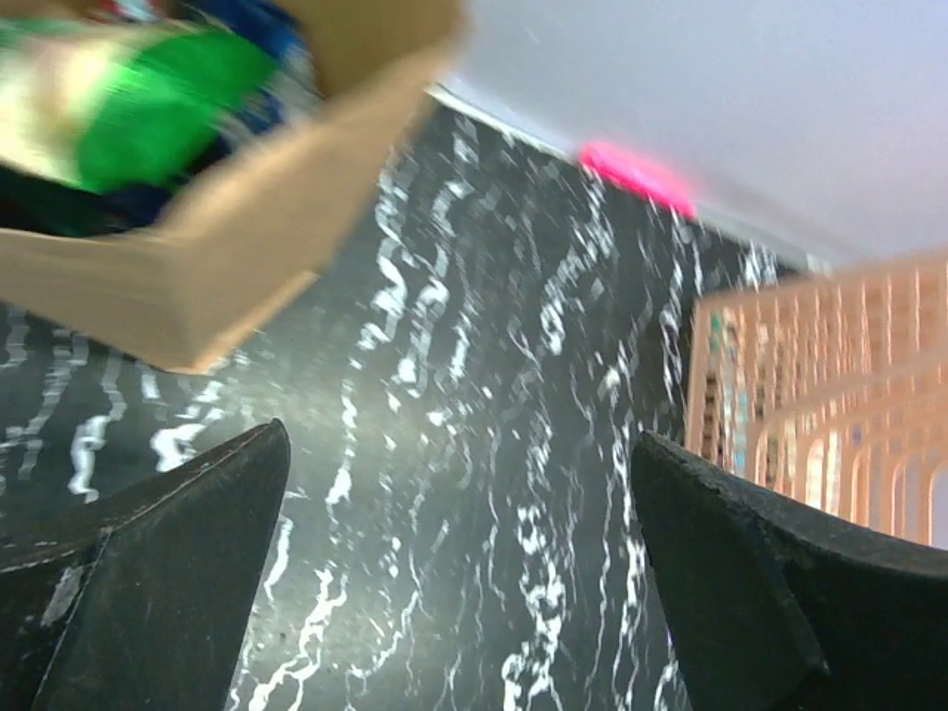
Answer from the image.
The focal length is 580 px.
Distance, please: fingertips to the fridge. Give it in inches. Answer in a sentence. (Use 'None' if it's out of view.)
None

